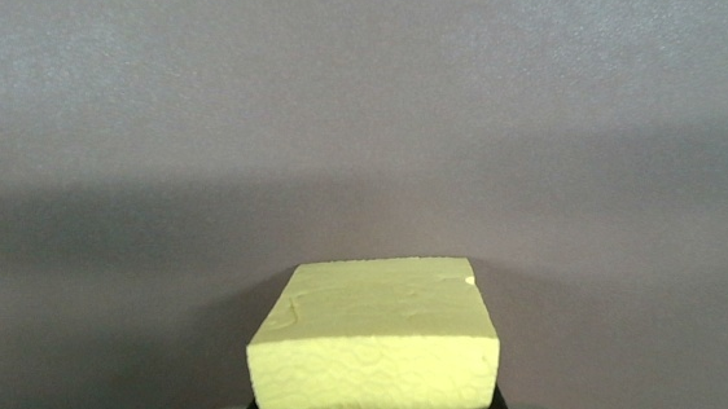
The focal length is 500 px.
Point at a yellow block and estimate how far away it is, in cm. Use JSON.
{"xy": [372, 357], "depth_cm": 11.4}
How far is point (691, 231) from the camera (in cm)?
18.0
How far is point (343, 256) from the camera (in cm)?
17.5
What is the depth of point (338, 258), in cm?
17.5
